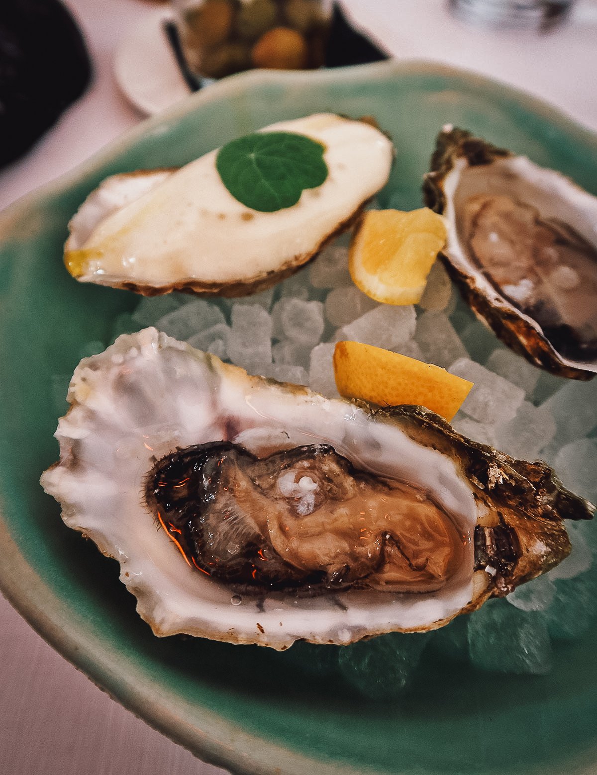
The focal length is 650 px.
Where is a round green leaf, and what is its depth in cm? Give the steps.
Pixel: (271, 168)
Edge pixels: (219, 173), (326, 164)
Apparent size = sqrt((326 - 219)**2 + (173 - 164)**2) = 107 px
True size ~ 3.0 cm
Depth = focal length * true size / apparent size = 650 * 3.0 / 107 = 18.2 cm
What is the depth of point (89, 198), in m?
0.180
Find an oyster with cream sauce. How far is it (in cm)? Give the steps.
Pixel: (218, 222)
Edge pixels: (66, 264), (390, 169)
Apparent size = sqrt((390 - 66)**2 + (264 - 169)**2) = 338 px
True size ~ 9.0 cm
Depth = focal length * true size / apparent size = 650 * 9.0 / 338 = 17.3 cm
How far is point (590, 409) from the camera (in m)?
0.172
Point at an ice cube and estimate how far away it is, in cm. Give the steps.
Pixel: (382, 663)
Edge pixels: (344, 679), (428, 641)
Apparent size = sqrt((428 - 344)**2 + (679 - 641)**2) = 92 px
True size ~ 2.0 cm
Depth = focal length * true size / apparent size = 650 * 2.0 / 92 = 14.1 cm
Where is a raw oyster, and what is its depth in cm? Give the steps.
Pixel: (278, 421)
Edge pixels: (61, 453), (561, 557)
Apparent size = sqrt((561 - 61)**2 + (557 - 453)**2) = 511 px
True size ~ 11.0 cm
Depth = focal length * true size / apparent size = 650 * 11.0 / 511 = 14.0 cm
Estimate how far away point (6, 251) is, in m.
0.168
